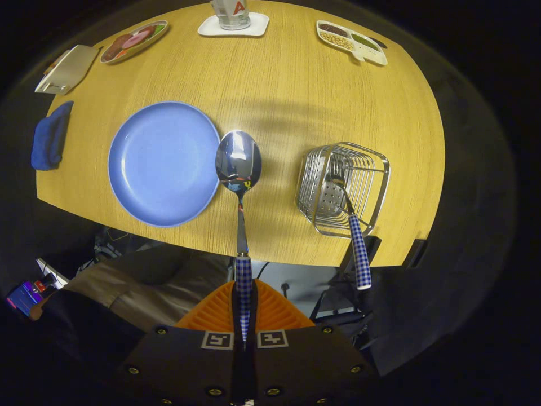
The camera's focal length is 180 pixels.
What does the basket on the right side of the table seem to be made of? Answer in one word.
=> Metal
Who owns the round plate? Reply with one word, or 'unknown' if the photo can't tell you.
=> Unknown
In terms of distance to the camera, which is greater: the spot located at 353,231 or the surface at 333,211?
=> surface at 333,211
Which of the spoon located at 238,163 and the blue plate located at 163,163 is the camera farther from?
=> blue plate
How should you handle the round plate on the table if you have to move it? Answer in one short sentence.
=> Grip it firmly by the rim and keep it level so it doesn't slip or drop.
